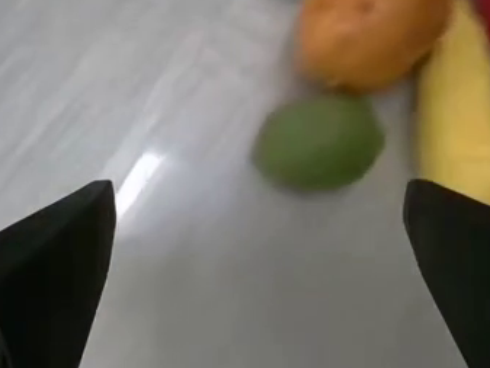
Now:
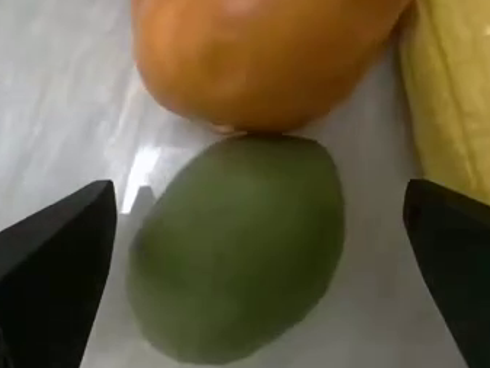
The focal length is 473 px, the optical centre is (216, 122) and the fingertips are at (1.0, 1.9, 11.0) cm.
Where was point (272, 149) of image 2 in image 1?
[347, 99]
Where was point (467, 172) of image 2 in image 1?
[436, 138]
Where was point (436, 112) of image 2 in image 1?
[429, 107]
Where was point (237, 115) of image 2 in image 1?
[343, 77]
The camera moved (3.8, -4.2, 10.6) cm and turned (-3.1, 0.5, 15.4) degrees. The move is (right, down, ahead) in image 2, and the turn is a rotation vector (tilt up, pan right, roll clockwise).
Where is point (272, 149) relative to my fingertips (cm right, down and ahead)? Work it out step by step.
In image 1: (347, 99)
Lens distortion: small
With the camera's turn undone = (347, 99) rotated by (3.1, -0.5, -15.4) degrees = (329, 40)
Shift in y = 40 - 149 = -109 px
Pixels from centre = 40 - 122 = -82 px
Depth = (focal length * move down - pixels from centre * move ahead) / shift = (473 * (-4.2) - (-82) * 10.6) / (-109) = (-1986.6 - (-869.2)) / (-109) = -1117.4 / (-109) = 10.3 cm
Right of the camera = (x - centre x) * depth / focal length = (272 - 216) * 10.3 / 473 = 1.2 cm
Down from the camera = (y - centre y) * depth / focal length = (149 - 122) * 10.3 / 473 = 0.6 cm
Offset = (right, down, depth) - fingertips = (1.2, 0.6, 10.3) - (1.0, 1.9, 11.0) = (0.2, -1.3, -0.7) cm
Between the fingers? maybe
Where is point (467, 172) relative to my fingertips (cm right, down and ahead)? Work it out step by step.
In image 1: (436, 138)
Lens distortion: small
With the camera's turn undone = (436, 138) rotated by (3.1, -0.5, -15.4) degrees = (425, 54)
Shift in y = 54 - 172 = -118 px
Pixels from centre = 54 - 122 = -68 px
Depth = (focal length * move down - pixels from centre * move ahead) / shift = (473 * (-4.2) - (-68) * 10.6) / (-118) = (-1986.6 - (-720.8)) / (-118) = -1265.8 / (-118) = 10.7 cm
Right of the camera = (x - centre x) * depth / focal length = (467 - 216) * 10.7 / 473 = 5.7 cm
Down from the camera = (y - centre y) * depth / focal length = (172 - 122) * 10.7 / 473 = 1.1 cm
Offset = (right, down, depth) - fingertips = (5.7, 1.1, 10.7) - (1.0, 1.9, 11.0) = (4.7, -0.8, -0.3) cm
Between the fingers? maybe
